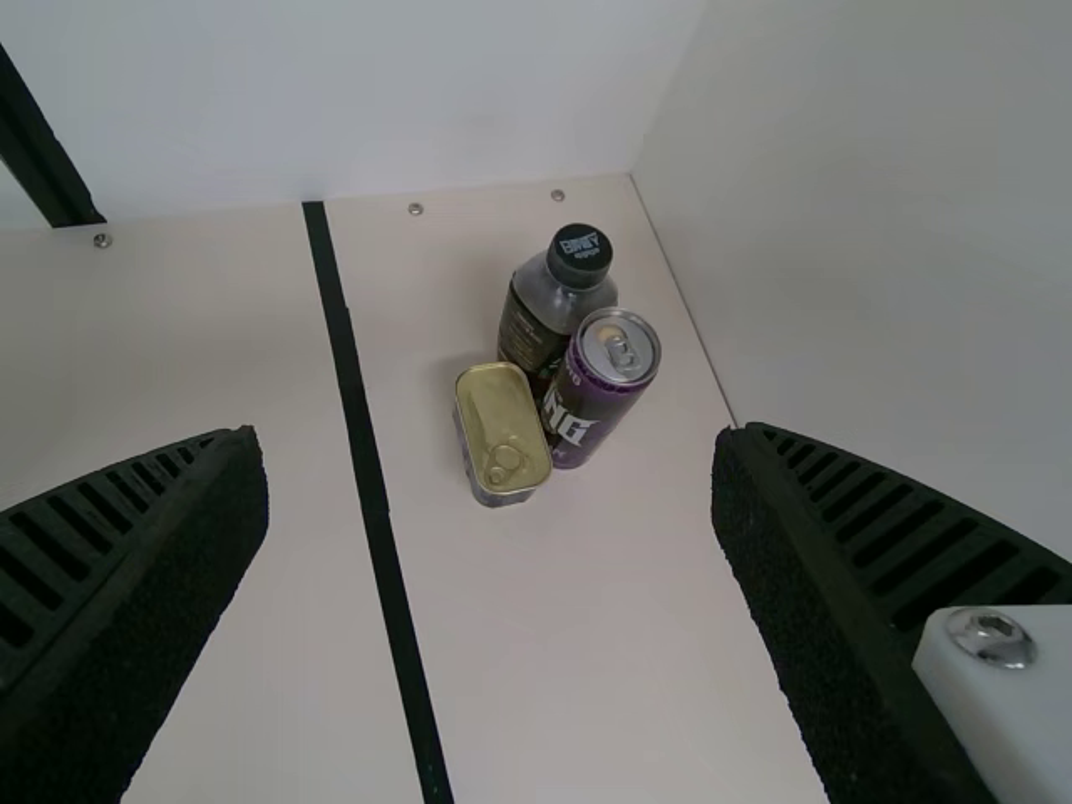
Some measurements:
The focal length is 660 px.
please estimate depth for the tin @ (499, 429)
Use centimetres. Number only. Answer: 48
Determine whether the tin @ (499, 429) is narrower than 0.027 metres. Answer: no
